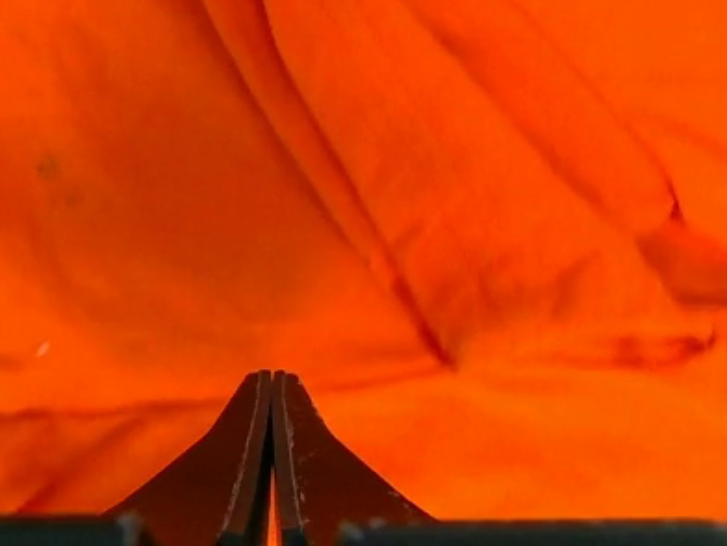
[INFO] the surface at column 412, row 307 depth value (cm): 17
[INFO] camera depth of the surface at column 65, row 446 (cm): 17
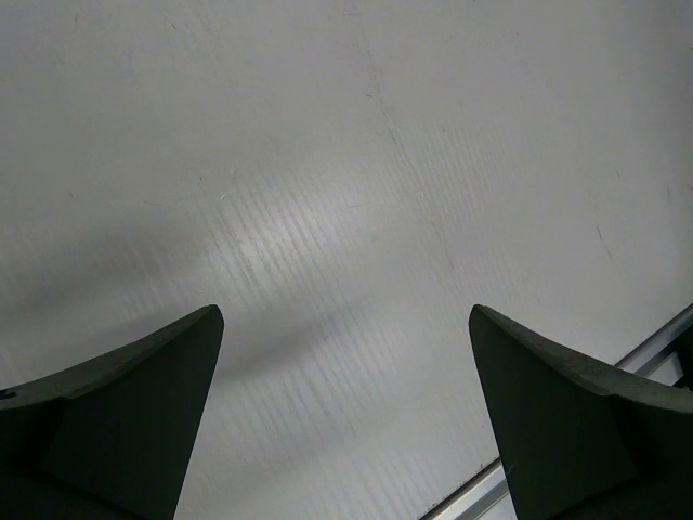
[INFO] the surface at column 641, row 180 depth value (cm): 31
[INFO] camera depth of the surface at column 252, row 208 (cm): 20
